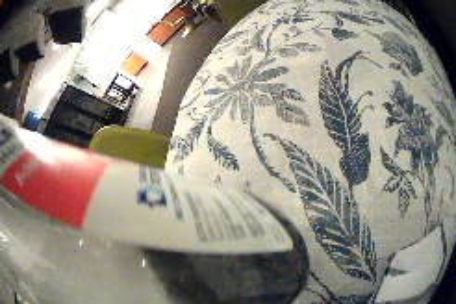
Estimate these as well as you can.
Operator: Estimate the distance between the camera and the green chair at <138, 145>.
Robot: 58.3 cm
